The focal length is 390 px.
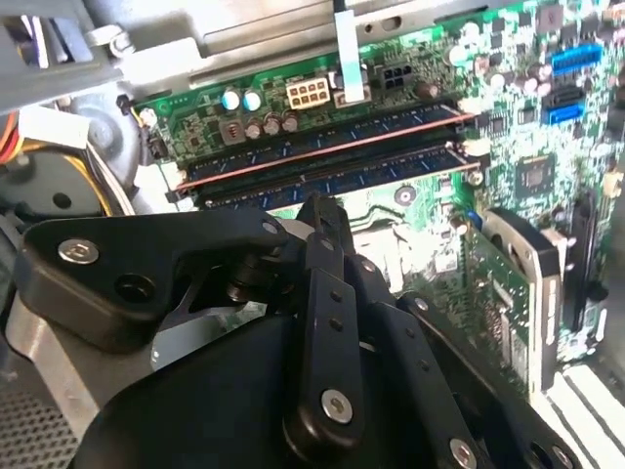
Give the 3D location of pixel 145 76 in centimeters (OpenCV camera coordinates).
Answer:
(-8.0, -7.6, 18.5)

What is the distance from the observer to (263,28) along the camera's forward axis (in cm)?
18.7

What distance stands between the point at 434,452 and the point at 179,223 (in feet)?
0.228

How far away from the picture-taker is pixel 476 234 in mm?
204

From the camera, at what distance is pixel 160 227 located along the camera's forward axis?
0.086 metres

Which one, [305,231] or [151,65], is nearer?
[305,231]

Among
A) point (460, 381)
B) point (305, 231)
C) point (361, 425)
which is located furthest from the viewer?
point (305, 231)

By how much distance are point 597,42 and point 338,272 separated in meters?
0.178

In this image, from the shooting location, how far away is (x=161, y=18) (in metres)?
0.183

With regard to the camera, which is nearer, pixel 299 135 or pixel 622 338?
pixel 299 135

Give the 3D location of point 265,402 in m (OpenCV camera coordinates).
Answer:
(-0.008, 0.029, 0.065)

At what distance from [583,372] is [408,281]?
6.18 inches

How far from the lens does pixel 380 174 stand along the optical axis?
0.593ft

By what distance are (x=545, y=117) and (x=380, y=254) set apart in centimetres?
11.0

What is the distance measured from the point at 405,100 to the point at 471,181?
0.059 metres

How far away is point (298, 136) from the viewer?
0.188m

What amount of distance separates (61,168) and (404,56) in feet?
0.620

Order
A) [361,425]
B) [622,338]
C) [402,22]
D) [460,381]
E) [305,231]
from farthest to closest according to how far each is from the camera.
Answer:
[622,338] → [402,22] → [305,231] → [460,381] → [361,425]

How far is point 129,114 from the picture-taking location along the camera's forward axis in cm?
19.7

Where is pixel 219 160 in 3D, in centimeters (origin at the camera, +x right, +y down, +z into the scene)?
(-4.5, -3.6, 18.8)

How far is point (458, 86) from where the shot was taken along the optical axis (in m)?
0.187

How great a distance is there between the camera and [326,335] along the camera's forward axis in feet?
0.251
